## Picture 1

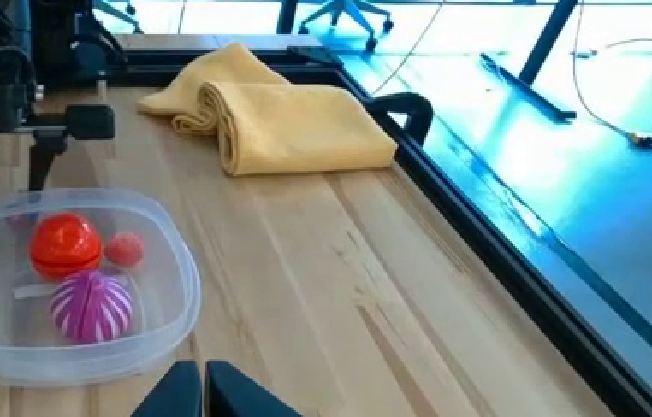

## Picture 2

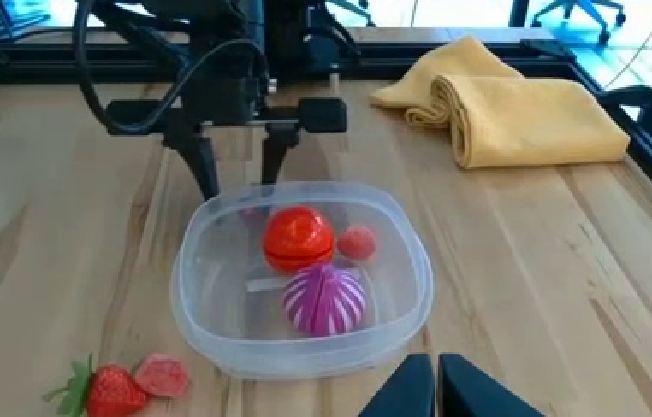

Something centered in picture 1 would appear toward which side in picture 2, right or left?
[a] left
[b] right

b

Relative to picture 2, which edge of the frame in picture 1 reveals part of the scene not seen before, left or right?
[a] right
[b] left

a

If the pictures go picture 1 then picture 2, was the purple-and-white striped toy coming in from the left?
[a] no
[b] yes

b

